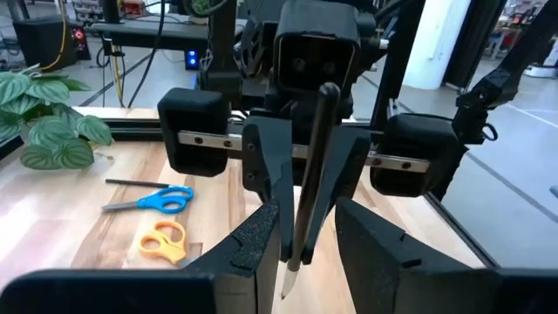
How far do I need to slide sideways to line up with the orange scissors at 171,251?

The off-center distance of the orange scissors at 171,251 from the gripper centerline is 0.142 m left.

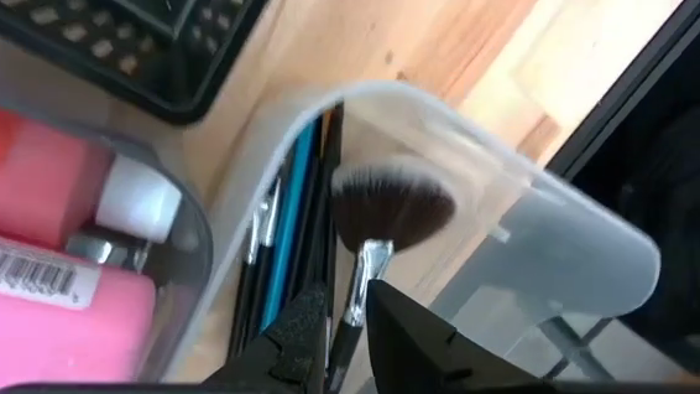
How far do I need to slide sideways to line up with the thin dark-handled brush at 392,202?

The off-center distance of the thin dark-handled brush at 392,202 from the gripper centerline is 0.025 m right.

